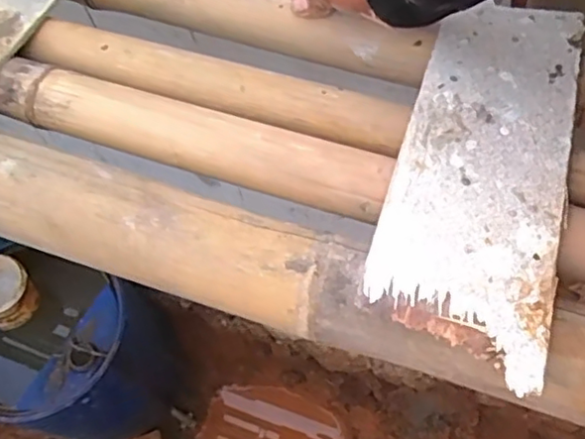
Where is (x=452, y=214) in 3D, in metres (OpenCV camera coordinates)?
(0.110, -0.003, 0.430)

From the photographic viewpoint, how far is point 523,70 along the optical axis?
1.685 feet

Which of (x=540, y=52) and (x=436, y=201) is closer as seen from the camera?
(x=436, y=201)

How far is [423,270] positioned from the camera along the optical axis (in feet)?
1.333

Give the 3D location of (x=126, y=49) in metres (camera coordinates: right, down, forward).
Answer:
(-0.144, -0.148, 0.547)

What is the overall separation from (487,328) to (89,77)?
371 millimetres

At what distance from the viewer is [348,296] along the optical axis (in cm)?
42.2

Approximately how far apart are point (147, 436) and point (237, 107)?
2272 mm

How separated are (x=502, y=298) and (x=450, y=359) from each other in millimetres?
54

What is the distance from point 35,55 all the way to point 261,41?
0.204 meters

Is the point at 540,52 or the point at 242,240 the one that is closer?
the point at 242,240

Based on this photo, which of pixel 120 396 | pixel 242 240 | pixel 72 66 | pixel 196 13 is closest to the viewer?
pixel 242 240

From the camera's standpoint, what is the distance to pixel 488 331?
0.384 metres

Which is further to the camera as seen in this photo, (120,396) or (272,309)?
(120,396)

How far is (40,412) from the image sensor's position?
184.3 cm

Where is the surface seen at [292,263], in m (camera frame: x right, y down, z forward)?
(0.000, 0.030, 0.434)

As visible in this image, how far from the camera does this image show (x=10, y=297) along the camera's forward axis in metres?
1.956

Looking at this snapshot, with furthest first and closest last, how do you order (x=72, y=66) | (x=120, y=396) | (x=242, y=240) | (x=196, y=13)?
(x=120, y=396)
(x=196, y=13)
(x=72, y=66)
(x=242, y=240)

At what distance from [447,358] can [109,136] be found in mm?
311

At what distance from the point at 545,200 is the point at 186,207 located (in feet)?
0.832

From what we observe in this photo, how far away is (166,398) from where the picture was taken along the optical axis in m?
2.567

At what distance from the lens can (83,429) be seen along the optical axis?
232.4 cm

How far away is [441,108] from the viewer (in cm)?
48.6
